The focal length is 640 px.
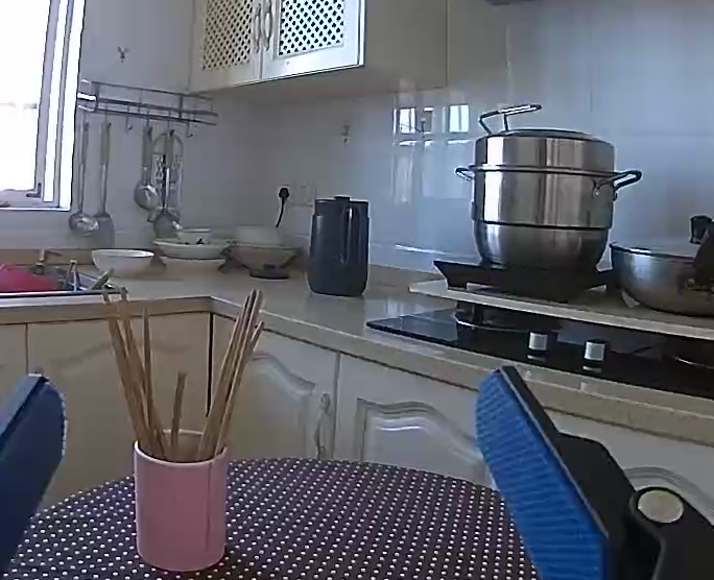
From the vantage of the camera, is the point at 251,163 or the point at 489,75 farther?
the point at 251,163

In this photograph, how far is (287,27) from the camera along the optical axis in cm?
154.5

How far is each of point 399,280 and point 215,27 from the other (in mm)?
918

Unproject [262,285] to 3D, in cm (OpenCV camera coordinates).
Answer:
(-23.6, -1.1, 160.6)

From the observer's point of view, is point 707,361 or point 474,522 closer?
point 474,522

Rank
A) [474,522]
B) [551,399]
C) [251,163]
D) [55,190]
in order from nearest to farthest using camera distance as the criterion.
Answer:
[474,522] < [551,399] < [55,190] < [251,163]

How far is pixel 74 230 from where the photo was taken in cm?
166.7

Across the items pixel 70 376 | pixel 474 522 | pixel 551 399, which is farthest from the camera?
pixel 70 376

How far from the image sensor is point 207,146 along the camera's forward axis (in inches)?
76.43

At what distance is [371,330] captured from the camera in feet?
3.721

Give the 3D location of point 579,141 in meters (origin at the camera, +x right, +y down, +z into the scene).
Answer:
(0.389, -0.244, 1.042)

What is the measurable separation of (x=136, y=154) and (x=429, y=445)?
126.4 centimetres

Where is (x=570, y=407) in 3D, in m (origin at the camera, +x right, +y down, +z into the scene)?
(0.288, 0.161, 0.824)

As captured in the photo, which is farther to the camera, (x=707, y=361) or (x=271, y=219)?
(x=271, y=219)

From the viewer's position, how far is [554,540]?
0.282ft

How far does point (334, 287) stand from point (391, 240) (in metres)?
0.364

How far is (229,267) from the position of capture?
6.056 feet

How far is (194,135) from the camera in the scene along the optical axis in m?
1.908

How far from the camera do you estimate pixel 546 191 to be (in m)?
1.057

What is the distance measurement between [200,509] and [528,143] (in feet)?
2.719

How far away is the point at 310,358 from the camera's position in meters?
1.178

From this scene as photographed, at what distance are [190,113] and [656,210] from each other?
1.362 meters

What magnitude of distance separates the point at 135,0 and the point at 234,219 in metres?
0.767
